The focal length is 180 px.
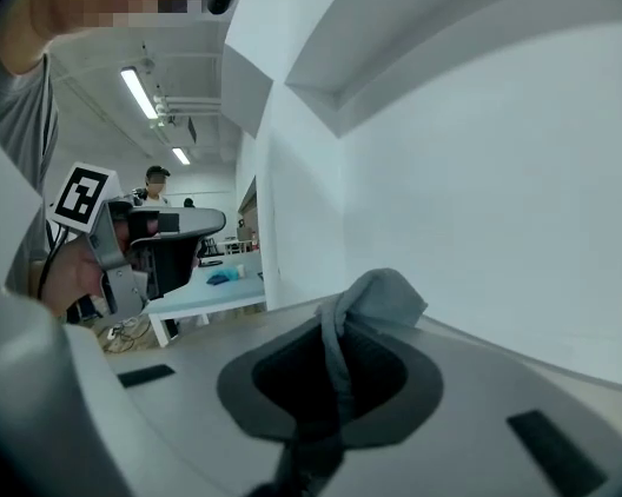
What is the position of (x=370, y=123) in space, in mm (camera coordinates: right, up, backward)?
(125, 275, -320)

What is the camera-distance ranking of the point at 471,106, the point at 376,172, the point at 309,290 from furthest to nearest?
the point at 309,290 → the point at 376,172 → the point at 471,106

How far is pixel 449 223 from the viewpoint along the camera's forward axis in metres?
0.216

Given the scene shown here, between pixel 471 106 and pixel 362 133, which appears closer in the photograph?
pixel 471 106

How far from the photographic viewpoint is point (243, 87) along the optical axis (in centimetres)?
42.8

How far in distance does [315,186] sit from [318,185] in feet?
0.036

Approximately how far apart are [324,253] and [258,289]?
495 mm

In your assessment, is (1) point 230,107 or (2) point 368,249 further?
(1) point 230,107

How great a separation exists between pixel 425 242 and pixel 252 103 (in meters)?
0.659

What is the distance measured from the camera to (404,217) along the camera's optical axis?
29.4 cm

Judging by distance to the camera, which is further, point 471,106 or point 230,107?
point 230,107

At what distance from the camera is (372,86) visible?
283mm

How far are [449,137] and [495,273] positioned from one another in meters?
0.207

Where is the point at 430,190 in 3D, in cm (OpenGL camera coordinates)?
(18.9, 9.1, -23.5)

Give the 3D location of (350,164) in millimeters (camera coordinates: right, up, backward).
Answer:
(97, 213, -411)

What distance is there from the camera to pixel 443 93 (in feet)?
0.541

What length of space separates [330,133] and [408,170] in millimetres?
276

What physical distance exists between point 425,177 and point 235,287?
3.007 ft

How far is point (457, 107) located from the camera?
0.155 metres

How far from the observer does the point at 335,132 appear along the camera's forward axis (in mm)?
434

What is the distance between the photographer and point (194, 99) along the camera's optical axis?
1704mm

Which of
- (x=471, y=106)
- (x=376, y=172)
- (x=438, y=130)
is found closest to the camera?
(x=471, y=106)

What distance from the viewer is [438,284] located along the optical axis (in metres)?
0.249
